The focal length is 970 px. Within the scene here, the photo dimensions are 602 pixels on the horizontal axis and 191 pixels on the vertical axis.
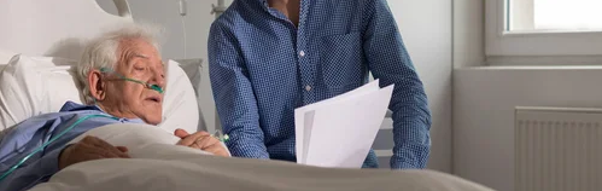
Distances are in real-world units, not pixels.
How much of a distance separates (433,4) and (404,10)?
0.41 ft

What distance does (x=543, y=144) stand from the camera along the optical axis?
3.54 metres

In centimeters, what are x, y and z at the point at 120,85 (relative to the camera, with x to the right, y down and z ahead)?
(-47, -3, 253)

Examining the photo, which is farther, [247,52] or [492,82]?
[492,82]

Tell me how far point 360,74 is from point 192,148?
26.0 inches

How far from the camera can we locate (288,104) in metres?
2.49

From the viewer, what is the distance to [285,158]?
8.18 ft

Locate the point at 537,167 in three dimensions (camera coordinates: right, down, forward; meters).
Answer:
(0.87, 0.26, 3.57)

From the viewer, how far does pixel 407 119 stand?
2.37m

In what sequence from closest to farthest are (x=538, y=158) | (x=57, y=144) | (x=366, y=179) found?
(x=366, y=179), (x=57, y=144), (x=538, y=158)

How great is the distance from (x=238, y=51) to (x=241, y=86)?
11 centimetres

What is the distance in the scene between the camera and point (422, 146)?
2.34 m

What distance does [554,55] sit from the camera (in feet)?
12.4

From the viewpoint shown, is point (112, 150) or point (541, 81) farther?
point (541, 81)

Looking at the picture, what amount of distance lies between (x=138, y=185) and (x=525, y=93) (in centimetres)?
248

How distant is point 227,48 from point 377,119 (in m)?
0.49

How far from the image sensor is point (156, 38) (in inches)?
107

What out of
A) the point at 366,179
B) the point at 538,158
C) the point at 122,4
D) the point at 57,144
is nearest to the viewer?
the point at 366,179

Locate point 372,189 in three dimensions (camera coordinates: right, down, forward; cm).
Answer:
(9, 12, 123)

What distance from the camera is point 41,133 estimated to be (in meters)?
2.37

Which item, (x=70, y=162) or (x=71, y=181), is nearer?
(x=71, y=181)

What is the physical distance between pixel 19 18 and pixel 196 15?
0.94 metres

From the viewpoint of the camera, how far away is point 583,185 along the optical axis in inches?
135
